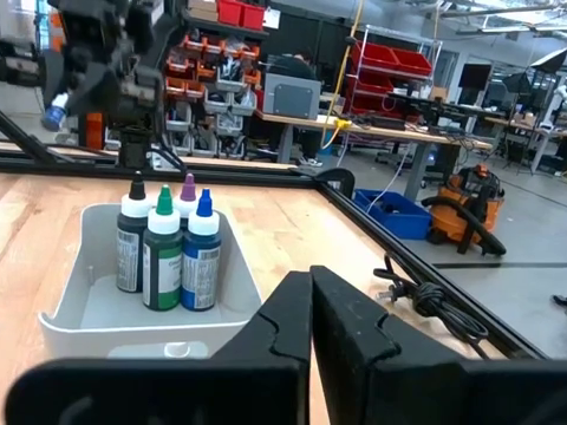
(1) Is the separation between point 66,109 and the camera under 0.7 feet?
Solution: no
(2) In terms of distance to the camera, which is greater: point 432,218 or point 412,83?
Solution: point 412,83
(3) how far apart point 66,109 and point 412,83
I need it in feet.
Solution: about 12.9 feet
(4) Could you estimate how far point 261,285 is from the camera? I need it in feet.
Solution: about 1.4 feet
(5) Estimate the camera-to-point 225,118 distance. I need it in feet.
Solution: about 7.2 feet
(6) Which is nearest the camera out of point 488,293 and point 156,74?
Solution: point 156,74
